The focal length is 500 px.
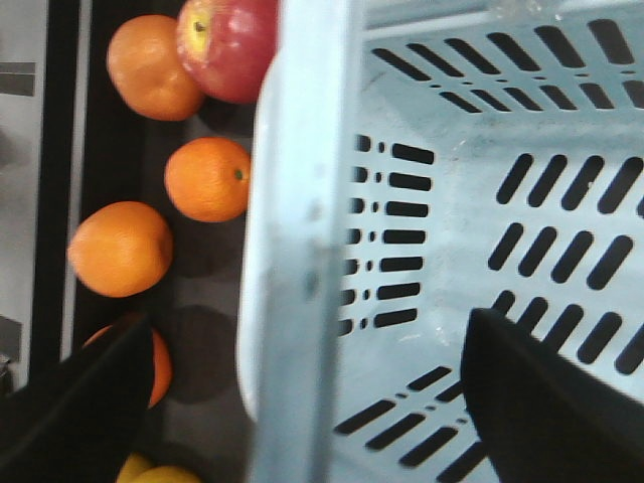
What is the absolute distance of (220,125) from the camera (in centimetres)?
46.1

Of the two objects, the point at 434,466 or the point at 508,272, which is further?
the point at 508,272

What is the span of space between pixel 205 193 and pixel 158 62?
0.120 meters

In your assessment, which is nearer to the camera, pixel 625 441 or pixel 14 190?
pixel 625 441

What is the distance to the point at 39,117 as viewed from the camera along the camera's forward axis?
56.8 centimetres

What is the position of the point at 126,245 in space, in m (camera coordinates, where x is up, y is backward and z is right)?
(-0.021, -0.453, -0.168)

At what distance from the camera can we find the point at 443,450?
19.9cm

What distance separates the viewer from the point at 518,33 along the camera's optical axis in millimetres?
178

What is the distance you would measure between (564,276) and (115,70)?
37.9cm

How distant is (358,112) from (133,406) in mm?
178

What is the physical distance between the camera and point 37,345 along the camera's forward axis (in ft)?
1.924

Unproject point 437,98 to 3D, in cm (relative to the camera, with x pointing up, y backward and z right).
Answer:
(6.5, -26.0, 6.6)

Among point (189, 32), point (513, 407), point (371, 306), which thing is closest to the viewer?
point (513, 407)

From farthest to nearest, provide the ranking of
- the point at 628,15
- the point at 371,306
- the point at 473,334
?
the point at 371,306 > the point at 628,15 > the point at 473,334

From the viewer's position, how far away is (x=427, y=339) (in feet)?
0.992

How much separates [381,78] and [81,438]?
7.77 inches

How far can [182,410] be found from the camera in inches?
19.70

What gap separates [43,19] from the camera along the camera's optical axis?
560 millimetres

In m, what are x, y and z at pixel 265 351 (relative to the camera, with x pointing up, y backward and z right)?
(-0.021, -0.079, -0.007)

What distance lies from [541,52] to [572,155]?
0.321ft

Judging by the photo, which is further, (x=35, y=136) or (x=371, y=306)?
(x=35, y=136)

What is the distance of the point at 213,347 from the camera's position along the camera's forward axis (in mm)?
472

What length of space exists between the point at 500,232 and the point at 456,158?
5.2 centimetres
